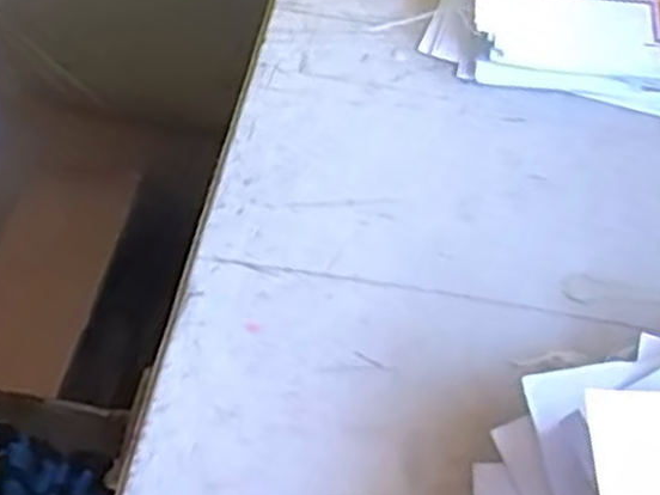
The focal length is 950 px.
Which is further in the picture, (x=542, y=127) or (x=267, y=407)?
(x=542, y=127)

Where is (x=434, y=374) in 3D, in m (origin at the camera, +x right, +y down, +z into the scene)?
(0.031, 0.038, 0.284)

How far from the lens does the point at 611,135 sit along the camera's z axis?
0.323 metres

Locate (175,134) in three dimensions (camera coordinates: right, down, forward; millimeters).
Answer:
(-138, -101, 857)

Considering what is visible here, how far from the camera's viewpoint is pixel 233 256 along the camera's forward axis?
1.006 ft

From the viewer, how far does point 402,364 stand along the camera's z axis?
28.7 cm

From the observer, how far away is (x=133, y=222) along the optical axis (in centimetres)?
91.8

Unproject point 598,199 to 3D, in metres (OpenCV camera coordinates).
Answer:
(0.089, -0.016, 0.311)

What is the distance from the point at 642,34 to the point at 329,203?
0.415 feet

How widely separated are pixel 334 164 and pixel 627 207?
9.9 centimetres

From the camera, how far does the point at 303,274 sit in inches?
11.93

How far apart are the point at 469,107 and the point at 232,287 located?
0.348 feet

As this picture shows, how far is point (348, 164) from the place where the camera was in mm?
322

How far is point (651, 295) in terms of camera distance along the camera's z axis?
0.293 meters

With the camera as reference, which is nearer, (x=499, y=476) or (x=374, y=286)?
(x=499, y=476)

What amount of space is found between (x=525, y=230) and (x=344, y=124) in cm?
7.4

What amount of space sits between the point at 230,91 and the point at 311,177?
526mm

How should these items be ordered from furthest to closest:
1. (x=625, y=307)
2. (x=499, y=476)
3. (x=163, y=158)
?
(x=163, y=158) → (x=625, y=307) → (x=499, y=476)

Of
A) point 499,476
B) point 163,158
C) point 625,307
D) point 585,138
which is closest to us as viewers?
point 499,476

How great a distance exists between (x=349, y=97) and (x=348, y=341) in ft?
0.308

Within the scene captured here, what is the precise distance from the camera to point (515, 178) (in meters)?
0.315

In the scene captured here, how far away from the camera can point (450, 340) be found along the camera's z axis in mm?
290
